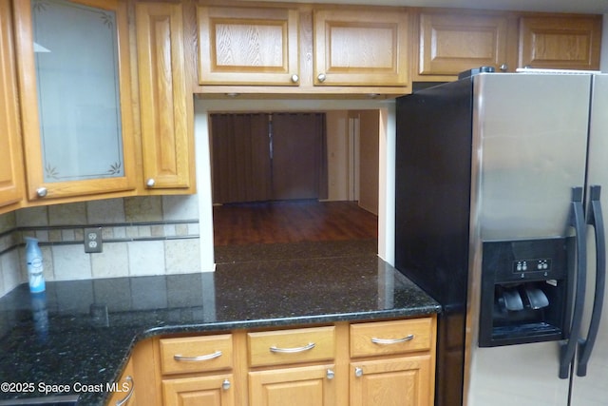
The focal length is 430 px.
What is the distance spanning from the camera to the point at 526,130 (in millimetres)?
1399

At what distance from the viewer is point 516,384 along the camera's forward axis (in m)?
1.54

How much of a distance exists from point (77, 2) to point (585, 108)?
5.76 ft

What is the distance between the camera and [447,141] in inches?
62.1

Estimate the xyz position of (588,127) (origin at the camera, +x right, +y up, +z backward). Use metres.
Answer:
(0.95, 0.25, -1.42)

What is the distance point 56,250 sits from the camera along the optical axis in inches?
77.5

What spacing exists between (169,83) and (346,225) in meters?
2.36

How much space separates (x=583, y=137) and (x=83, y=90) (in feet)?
5.71

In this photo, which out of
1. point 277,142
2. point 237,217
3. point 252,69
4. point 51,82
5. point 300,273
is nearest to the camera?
point 51,82

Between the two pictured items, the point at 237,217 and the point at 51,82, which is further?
the point at 237,217

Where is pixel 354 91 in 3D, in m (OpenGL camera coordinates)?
(0.22, 0.47, -1.80)

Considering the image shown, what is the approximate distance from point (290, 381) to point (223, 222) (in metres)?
3.15

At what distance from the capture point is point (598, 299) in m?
1.48

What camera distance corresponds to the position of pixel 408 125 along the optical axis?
6.42 feet

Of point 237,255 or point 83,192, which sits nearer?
point 83,192

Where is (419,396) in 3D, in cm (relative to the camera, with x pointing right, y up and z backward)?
(47, -78, -173)

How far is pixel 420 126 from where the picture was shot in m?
1.82

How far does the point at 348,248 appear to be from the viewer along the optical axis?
2559 mm

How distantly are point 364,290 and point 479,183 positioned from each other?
0.69 metres

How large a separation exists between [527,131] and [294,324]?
104 cm

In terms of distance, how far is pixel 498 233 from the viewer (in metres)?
1.43

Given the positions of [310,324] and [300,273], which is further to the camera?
[300,273]

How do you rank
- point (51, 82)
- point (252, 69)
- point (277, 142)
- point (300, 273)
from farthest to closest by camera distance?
1. point (277, 142)
2. point (300, 273)
3. point (252, 69)
4. point (51, 82)
